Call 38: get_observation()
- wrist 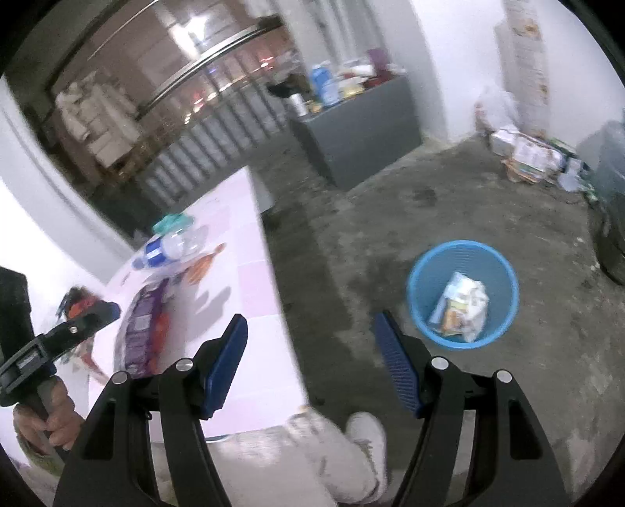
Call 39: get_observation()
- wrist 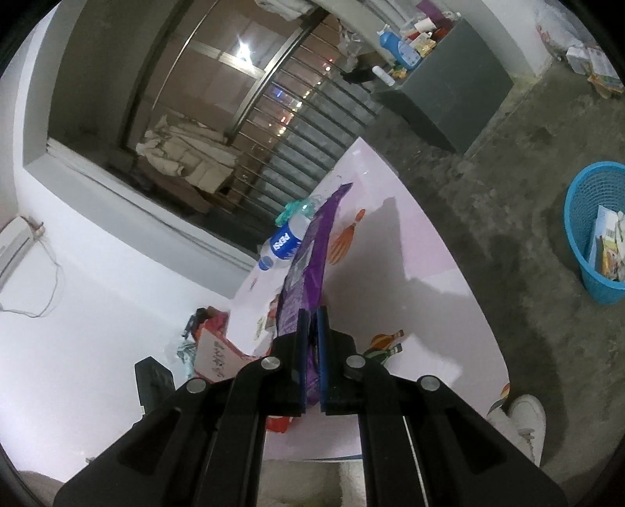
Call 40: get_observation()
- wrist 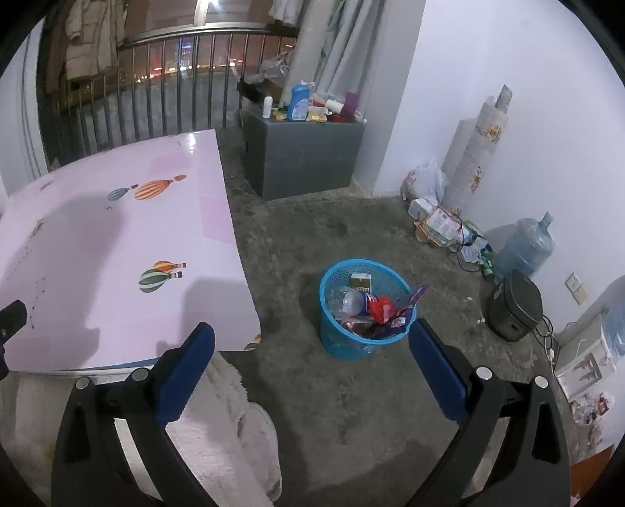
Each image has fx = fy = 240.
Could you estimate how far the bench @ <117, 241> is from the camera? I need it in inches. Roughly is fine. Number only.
9

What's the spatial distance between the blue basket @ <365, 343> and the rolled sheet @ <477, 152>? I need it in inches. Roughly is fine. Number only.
49

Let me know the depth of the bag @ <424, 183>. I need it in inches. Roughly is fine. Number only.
50

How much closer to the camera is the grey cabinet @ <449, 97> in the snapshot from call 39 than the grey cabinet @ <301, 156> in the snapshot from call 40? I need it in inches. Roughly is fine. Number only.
16

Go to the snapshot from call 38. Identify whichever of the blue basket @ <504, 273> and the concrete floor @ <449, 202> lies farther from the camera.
concrete floor

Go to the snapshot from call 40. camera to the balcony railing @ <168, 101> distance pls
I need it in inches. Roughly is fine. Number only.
65

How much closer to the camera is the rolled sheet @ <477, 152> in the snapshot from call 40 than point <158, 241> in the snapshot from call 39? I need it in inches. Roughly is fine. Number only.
14

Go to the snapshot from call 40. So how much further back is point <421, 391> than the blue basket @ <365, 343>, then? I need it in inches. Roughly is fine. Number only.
4

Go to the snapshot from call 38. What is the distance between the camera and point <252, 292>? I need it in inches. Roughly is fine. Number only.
13

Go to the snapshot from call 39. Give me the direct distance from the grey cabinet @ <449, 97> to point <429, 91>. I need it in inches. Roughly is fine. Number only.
4

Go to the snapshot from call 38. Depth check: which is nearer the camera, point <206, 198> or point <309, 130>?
point <206, 198>

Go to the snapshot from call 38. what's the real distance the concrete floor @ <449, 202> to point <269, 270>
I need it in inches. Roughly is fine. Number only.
31

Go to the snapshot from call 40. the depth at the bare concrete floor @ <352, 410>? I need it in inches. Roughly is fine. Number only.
22

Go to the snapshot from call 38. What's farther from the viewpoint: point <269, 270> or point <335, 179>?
point <335, 179>

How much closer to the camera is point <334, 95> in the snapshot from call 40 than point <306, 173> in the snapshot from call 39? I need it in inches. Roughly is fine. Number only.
51

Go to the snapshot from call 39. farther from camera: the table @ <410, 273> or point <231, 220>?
point <231, 220>

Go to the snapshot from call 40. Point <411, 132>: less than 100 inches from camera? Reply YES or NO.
YES

